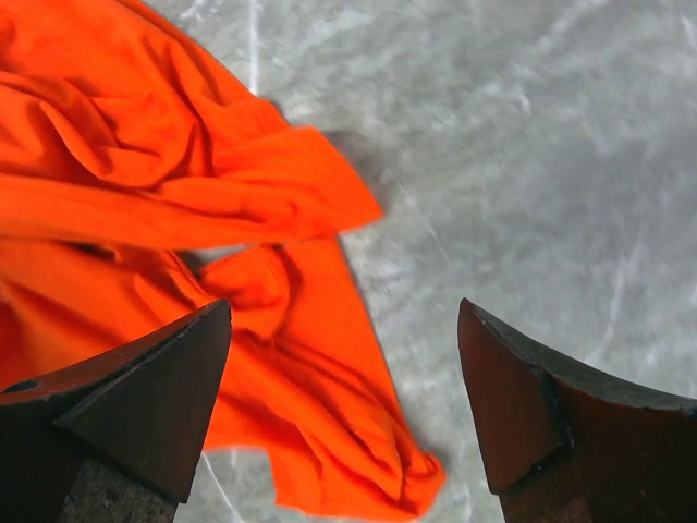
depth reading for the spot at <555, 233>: 25 centimetres
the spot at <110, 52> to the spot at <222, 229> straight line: 12 centimetres
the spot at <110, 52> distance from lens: 24 centimetres
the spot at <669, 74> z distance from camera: 23 centimetres
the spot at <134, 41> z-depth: 22 centimetres
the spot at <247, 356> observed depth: 24 centimetres
